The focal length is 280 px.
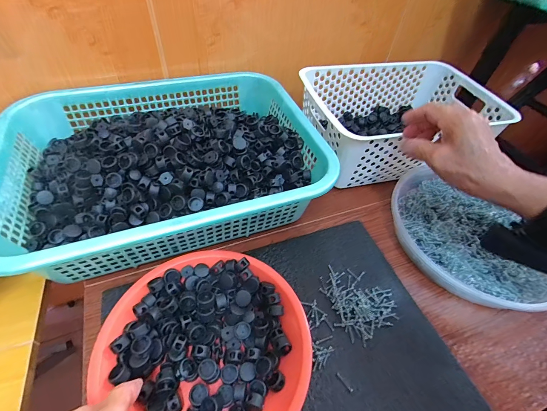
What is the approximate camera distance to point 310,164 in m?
0.391

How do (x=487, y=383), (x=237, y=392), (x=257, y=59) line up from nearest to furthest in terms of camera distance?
(x=237, y=392) < (x=487, y=383) < (x=257, y=59)

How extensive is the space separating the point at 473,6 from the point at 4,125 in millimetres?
835

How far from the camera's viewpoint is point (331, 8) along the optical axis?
0.480m

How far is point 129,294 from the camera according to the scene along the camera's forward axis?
29.3 cm

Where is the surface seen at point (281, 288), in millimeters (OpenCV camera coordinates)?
(8, 90, 309)

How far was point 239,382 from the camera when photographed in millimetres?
265

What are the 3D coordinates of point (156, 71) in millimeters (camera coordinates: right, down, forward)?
(-188, -214, 456)

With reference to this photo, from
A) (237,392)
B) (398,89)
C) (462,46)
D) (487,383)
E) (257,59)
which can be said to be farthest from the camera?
(462,46)

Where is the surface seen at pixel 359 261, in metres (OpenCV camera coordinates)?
(0.111, 0.072, 0.368)

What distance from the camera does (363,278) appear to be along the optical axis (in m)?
0.349

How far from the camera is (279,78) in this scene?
0.541 meters

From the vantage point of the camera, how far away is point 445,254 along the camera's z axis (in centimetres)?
35.5

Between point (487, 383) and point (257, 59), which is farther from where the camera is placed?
point (257, 59)

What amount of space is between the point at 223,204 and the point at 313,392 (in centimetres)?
21.3

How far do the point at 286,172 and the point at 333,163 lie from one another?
6.1cm

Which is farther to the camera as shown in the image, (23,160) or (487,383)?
(23,160)

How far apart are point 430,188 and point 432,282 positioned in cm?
15.7

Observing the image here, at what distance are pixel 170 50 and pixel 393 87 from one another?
16.05 inches

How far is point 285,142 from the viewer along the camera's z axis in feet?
1.331

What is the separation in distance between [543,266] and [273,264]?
0.908 feet

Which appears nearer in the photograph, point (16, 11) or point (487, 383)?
point (487, 383)

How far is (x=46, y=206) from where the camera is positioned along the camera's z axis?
33.1 centimetres
